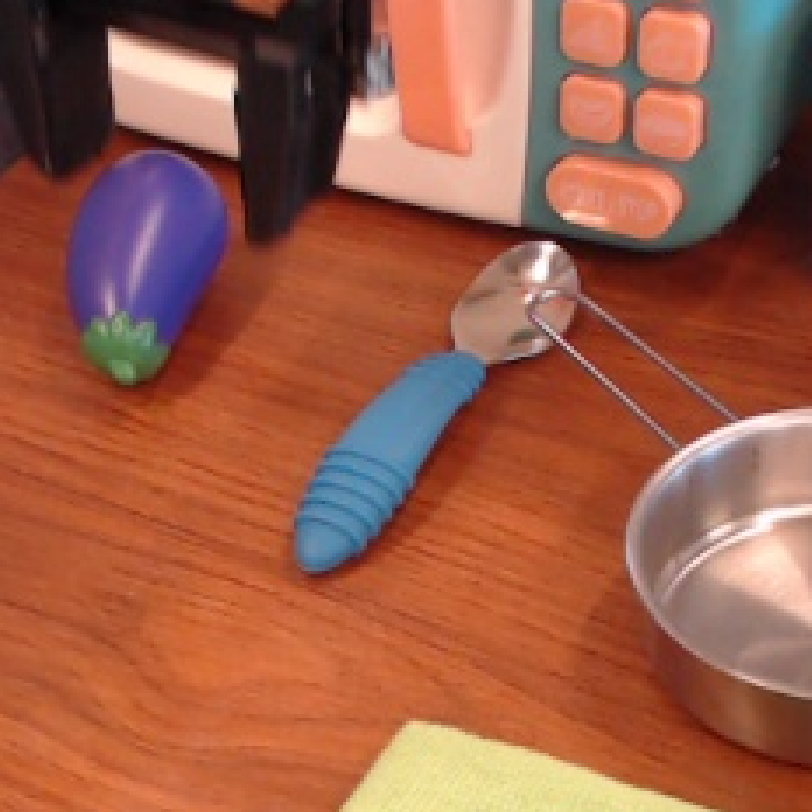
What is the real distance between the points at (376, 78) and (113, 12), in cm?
6.0
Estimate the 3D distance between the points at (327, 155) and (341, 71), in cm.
3.6
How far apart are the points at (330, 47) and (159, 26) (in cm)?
4.0
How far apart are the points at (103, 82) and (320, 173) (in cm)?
5.8
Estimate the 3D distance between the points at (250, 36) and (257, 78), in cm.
1.2
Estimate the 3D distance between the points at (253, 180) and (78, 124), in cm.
5.5
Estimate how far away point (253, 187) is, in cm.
46.2
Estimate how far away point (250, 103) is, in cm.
44.5
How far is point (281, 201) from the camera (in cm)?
46.1
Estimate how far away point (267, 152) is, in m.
0.453
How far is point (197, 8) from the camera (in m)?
0.449
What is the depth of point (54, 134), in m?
0.480
